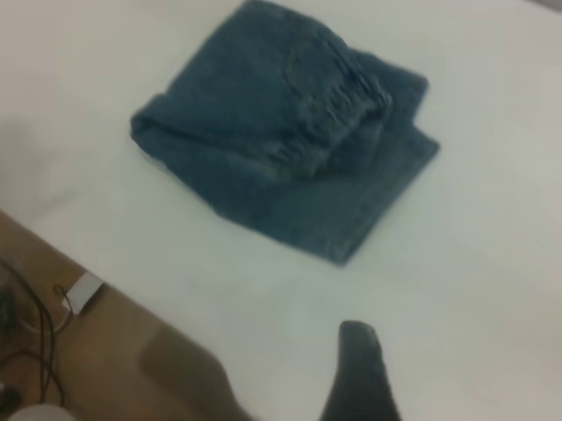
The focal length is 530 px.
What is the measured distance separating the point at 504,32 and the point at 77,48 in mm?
518

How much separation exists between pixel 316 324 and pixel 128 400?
0.937m

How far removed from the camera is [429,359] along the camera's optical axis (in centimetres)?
46.2

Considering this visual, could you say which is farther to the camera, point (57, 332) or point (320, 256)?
point (57, 332)

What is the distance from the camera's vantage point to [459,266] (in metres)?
0.500

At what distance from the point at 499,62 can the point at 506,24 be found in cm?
6.6

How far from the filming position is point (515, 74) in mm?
606

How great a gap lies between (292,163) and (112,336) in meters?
0.975

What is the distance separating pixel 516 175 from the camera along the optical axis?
54.2cm

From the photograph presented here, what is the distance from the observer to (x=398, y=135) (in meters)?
0.563

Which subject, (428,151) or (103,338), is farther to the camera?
(103,338)

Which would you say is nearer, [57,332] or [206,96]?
[206,96]

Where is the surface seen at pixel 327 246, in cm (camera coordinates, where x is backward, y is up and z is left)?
(-51.0, -2.9, -4.9)

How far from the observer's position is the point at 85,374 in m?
1.302

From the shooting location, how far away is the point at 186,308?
19.69 inches

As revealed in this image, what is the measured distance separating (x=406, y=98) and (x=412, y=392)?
31.2 centimetres

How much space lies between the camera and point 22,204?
569 millimetres

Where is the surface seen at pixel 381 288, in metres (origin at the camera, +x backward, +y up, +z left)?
(-0.496, -0.068, -0.097)

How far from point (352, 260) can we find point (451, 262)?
0.301 ft

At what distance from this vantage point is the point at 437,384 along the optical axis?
1.484 feet

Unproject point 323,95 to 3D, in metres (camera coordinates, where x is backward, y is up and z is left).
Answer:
(-0.550, 0.124, -0.049)
